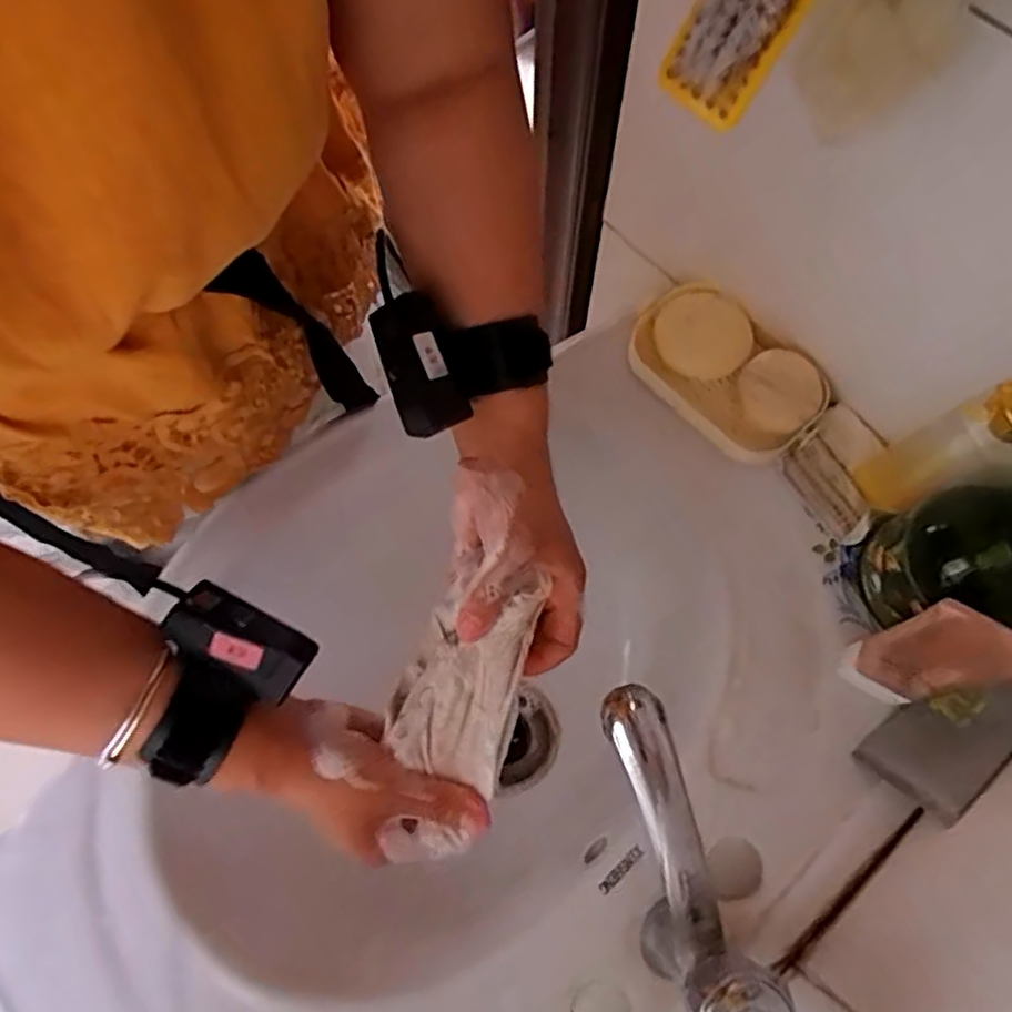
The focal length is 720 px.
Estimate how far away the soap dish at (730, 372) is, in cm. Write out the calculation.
Endpoints: (645, 306), (801, 434)
Physical size ≈ 13.7 cm
Apparent size = √((801 - 645)² + (434 - 306)²) = 202 px
Depth = focal length × physical size / apparent size = 720 × 13.7 / 202 = 48.8 cm
